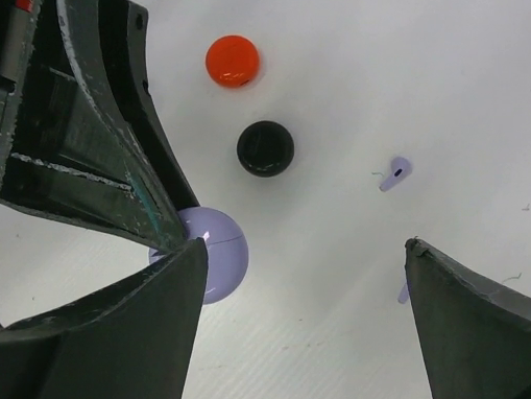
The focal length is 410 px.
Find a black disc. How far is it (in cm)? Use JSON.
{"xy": [264, 148], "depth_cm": 33.9}
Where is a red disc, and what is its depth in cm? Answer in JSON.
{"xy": [233, 60], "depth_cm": 36.2}
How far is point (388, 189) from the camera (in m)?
0.343
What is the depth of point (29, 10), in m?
0.154
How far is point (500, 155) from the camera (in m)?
0.343
